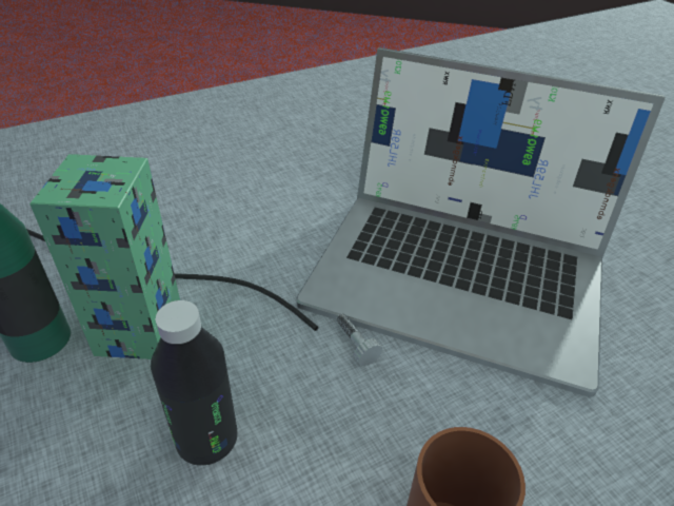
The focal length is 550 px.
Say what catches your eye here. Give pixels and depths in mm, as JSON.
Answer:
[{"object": "laptop", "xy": [486, 214], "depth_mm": 711}, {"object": "box", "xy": [108, 250], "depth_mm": 465}, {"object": "bolt", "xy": [364, 348], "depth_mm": 547}, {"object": "bottle", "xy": [193, 386], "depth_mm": 406}]

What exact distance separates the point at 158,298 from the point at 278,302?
0.138 metres

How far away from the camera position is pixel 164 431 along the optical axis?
0.503m

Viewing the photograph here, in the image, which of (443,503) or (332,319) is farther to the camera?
(332,319)

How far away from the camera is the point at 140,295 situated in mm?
500

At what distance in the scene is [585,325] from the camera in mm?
598

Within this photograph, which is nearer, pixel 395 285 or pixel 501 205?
pixel 395 285

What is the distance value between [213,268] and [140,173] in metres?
0.210

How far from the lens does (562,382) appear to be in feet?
1.778

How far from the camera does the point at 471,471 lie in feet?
1.361

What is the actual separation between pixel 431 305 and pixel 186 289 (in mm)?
280

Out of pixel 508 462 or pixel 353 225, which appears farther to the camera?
pixel 353 225

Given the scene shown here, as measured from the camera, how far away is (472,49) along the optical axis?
47.87 inches

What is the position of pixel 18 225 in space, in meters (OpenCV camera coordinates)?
(-0.281, -0.025, 0.488)

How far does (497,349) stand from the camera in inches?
22.41

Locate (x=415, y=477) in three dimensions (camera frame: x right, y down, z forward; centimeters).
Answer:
(5.2, 14.9, 36.7)

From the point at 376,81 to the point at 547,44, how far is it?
74.8 centimetres

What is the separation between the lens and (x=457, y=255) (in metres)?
0.678
